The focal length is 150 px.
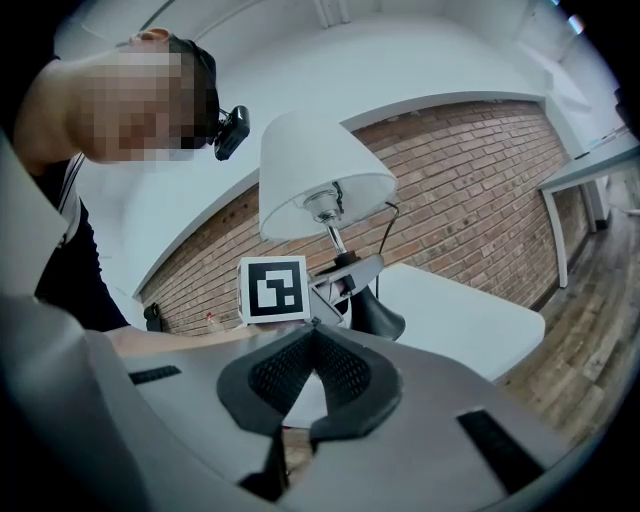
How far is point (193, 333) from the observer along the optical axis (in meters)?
1.01

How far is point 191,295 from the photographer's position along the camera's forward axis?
985 mm

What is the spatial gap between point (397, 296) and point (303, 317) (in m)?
0.28

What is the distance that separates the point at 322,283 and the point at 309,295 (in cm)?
2.9

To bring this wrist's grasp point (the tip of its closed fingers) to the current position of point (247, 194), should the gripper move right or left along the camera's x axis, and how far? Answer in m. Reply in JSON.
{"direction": "left", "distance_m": 0.426}

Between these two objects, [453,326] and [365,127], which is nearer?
[453,326]

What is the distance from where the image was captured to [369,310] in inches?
8.38

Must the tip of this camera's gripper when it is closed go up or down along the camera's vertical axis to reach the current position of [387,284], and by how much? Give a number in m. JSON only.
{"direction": "down", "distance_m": 0.045}

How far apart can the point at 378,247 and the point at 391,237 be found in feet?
0.25

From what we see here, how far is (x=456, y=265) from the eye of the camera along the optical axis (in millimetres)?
576

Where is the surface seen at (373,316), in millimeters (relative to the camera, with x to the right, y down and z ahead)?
(81, 95, 210)

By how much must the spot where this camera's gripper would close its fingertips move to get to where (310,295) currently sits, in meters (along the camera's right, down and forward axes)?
(-0.002, -0.009, 0.047)

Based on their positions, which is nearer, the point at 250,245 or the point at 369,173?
the point at 369,173

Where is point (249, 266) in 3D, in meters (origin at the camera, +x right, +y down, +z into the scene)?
(-0.068, 0.013, 0.138)

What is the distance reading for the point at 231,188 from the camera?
27.31 inches

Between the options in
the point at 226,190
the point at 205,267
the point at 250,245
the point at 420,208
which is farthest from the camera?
the point at 205,267

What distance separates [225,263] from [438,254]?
1.19 m

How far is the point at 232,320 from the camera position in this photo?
87.8 centimetres

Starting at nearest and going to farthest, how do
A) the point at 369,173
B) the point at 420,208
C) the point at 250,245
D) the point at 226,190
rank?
the point at 369,173 → the point at 420,208 → the point at 226,190 → the point at 250,245

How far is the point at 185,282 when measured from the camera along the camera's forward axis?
3.283ft

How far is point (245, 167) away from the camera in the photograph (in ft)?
2.18

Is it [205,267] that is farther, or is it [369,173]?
[205,267]

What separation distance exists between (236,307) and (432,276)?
39.95 inches

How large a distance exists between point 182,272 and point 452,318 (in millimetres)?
1587

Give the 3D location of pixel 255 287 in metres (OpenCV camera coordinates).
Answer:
(-0.061, 0.033, 0.136)

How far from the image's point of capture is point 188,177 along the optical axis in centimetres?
77.5

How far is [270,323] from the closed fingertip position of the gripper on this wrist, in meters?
0.06
